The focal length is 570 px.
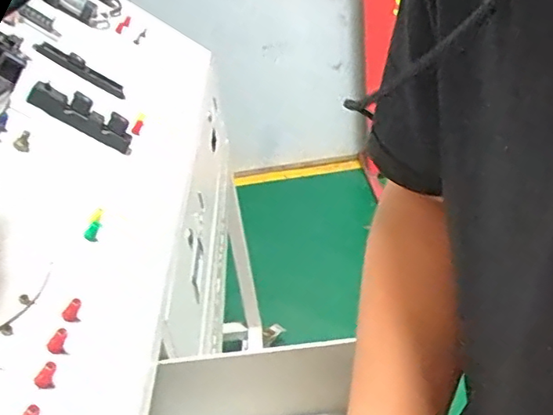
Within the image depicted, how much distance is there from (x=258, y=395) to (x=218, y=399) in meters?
0.043

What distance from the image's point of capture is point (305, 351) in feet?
1.889

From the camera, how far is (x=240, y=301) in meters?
1.815

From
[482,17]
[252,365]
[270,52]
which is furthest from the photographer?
[270,52]

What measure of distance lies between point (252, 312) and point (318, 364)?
4.177 ft

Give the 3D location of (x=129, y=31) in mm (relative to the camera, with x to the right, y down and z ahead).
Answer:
(-303, -363, 1169)

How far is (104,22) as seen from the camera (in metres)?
1.081

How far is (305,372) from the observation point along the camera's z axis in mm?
589

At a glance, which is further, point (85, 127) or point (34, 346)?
point (85, 127)

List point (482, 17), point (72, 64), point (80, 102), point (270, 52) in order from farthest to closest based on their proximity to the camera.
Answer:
1. point (270, 52)
2. point (72, 64)
3. point (80, 102)
4. point (482, 17)

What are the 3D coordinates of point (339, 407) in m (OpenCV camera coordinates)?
(0.069, 0.220, 0.623)

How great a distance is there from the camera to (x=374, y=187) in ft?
9.298

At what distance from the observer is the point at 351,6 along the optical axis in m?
2.778

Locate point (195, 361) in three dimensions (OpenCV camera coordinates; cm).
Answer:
(-8.2, 15.6, 57.5)

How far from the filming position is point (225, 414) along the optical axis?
62.9 centimetres

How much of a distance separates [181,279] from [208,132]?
19.37 inches

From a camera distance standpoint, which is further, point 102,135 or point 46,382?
point 102,135

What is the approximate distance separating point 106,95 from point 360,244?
2185 millimetres

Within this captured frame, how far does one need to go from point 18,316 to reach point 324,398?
0.322m

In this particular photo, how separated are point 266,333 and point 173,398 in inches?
51.56

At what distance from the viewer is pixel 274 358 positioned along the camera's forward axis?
58.0 cm

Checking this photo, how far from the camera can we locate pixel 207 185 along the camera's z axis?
3.798ft

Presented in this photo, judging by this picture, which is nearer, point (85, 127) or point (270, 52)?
point (85, 127)
